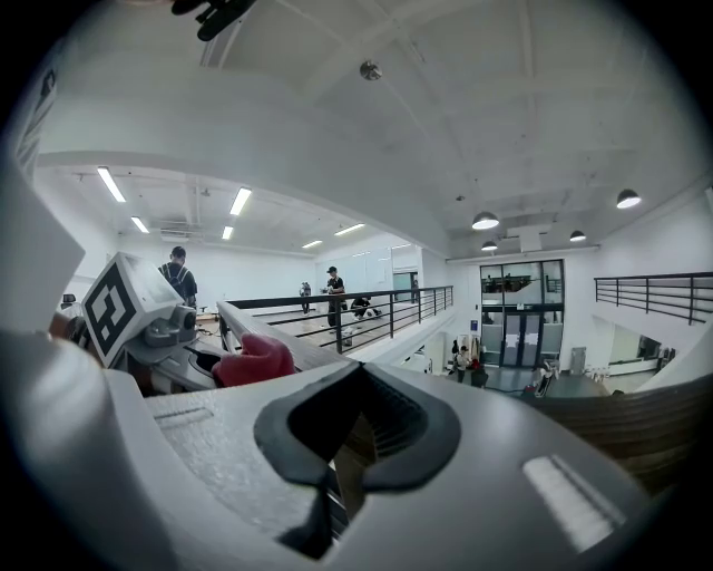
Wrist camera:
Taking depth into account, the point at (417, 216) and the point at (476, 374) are 4.64 metres apart.
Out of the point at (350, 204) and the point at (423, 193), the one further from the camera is the point at (423, 193).
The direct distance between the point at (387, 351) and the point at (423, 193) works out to 3.98 metres.
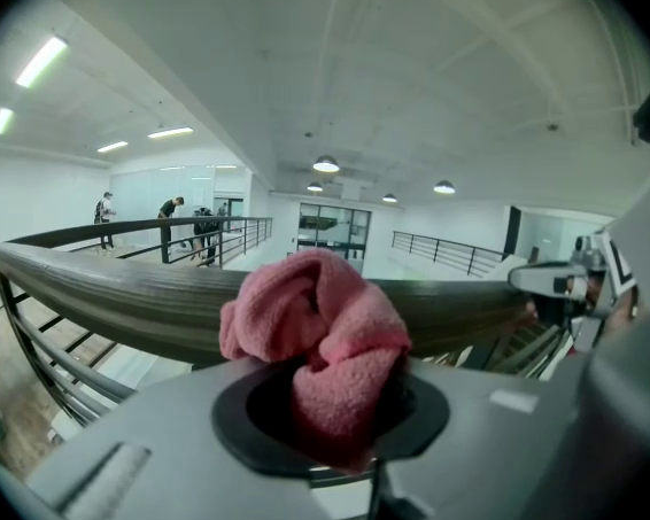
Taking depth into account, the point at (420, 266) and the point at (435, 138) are 4.38 metres apart.
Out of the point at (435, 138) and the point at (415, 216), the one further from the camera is the point at (415, 216).
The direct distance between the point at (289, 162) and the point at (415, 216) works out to 5.50 metres.
